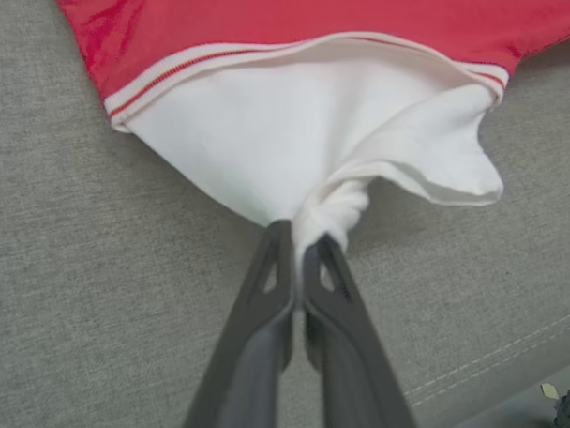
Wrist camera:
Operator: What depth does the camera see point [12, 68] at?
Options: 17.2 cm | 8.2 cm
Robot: 17.2 cm
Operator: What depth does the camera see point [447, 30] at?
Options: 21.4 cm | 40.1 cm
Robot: 21.4 cm
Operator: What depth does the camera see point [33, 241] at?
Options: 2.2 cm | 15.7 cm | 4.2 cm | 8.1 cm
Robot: 15.7 cm
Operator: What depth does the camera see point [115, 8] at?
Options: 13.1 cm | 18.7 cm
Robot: 18.7 cm
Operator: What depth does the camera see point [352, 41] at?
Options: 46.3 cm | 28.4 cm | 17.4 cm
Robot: 17.4 cm
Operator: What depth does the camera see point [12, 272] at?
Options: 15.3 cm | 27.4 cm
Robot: 15.3 cm
